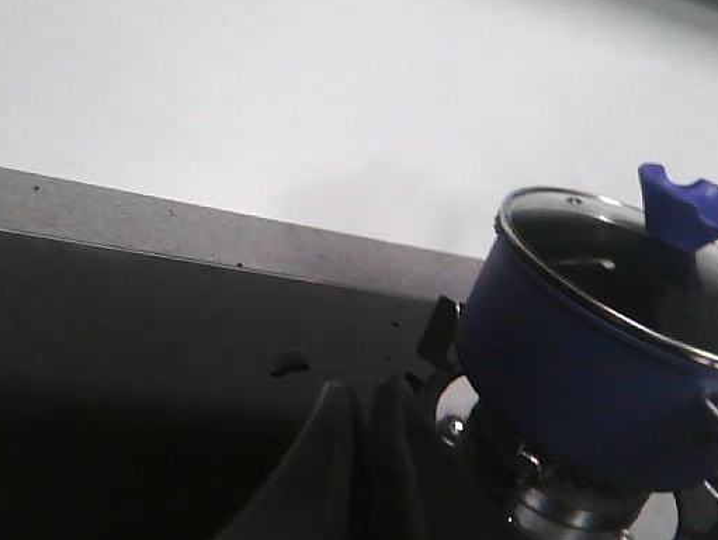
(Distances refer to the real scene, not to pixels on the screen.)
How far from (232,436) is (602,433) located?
0.188 metres

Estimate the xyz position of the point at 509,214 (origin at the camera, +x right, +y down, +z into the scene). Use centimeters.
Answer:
(8.0, -2.9, 36.5)

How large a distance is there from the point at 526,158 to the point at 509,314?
0.299 meters

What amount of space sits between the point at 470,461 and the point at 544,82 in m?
0.330

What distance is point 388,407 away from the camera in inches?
3.86

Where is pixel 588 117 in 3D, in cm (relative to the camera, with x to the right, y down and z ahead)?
(19.9, -13.3, 59.6)

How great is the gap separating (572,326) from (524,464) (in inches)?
3.71

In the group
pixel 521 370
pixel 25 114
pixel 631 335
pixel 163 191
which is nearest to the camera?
pixel 631 335

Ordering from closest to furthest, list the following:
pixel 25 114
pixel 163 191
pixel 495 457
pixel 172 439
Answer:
pixel 172 439 < pixel 495 457 < pixel 25 114 < pixel 163 191

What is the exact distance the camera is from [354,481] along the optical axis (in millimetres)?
82

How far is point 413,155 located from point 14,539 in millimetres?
405

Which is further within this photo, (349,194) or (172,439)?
(349,194)

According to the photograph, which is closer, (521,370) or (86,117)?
(521,370)

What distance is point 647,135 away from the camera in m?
0.615

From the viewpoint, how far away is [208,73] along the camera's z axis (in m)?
0.521

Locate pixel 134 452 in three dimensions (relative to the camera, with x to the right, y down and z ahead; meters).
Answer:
(-0.111, 0.089, 0.350)

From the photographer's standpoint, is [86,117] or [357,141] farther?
[357,141]

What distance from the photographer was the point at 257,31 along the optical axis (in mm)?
510

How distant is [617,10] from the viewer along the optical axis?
1.802 ft

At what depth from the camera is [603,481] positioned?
1.104ft

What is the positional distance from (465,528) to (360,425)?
0.024 metres

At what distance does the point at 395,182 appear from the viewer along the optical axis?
59.9 centimetres

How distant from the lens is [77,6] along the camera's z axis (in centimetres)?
47.9
